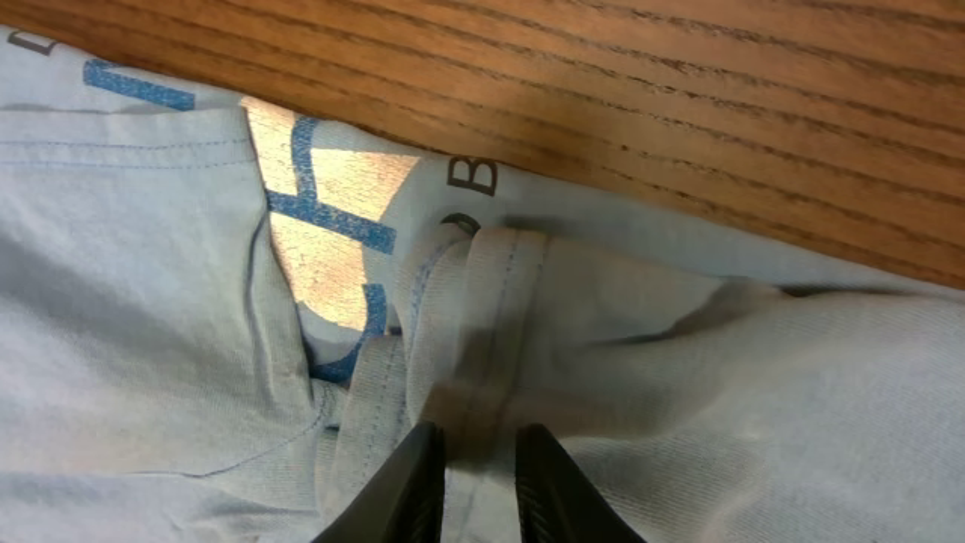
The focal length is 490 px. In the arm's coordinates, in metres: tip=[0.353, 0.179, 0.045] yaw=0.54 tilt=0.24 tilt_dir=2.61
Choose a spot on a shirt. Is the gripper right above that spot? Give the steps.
Shirt: at (680, 394)
Going straight down, the gripper lands at: (489, 393)
Offset right in the picture ≈ 0.046 m
Offset up in the picture ≈ 0.001 m
Picture right, in the arm's axes = (cos(yaw), sin(yaw)) = (cos(0.54), sin(0.54)) = (0.858, 0.514)
Picture up, in the arm's axes = (-sin(yaw), cos(yaw)) = (-0.514, 0.858)
Move = offset right * picture right + offset up * picture up = 0.046 * (0.858, 0.514) + 0.001 * (-0.514, 0.858) = (0.039, 0.025) m
Target = tip + move = (0.353, 0.179) + (0.039, 0.025) = (0.392, 0.204) m
Length of the move = sqrt(0.039^2 + 0.025^2) = 0.046 m
Lined up (within 0.02 m)? 0.046 >= 0.02, so no
